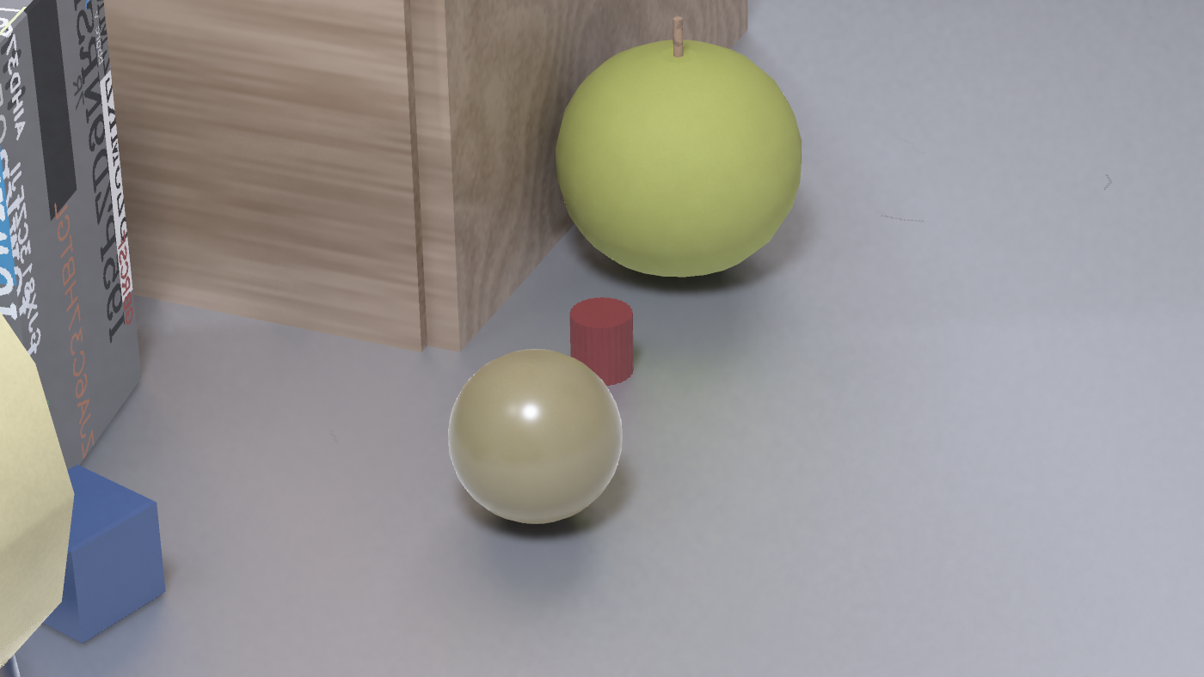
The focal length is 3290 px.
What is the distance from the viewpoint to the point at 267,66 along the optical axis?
79.9 centimetres

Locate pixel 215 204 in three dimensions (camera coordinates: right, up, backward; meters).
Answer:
(-0.097, 0.034, -0.826)

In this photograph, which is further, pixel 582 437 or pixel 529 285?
pixel 529 285

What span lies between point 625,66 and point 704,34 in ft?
0.399

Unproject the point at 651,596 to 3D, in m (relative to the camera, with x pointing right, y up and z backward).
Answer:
(0.011, -0.057, -0.728)

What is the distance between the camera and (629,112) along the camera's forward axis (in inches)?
32.35

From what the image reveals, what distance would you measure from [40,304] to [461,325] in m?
0.119

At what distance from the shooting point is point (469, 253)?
81.7cm

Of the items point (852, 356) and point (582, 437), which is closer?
point (582, 437)

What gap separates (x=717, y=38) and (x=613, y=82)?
0.450ft

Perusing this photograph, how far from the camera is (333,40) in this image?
2.585ft

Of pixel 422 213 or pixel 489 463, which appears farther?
pixel 422 213

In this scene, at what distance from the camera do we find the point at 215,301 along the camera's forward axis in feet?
2.759

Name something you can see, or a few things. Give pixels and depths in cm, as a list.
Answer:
- cap (603,338): 80.0 cm

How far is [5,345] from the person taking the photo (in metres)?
0.482

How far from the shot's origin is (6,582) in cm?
48.7

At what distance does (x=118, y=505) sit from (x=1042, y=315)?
250mm

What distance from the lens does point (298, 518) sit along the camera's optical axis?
75.8 centimetres
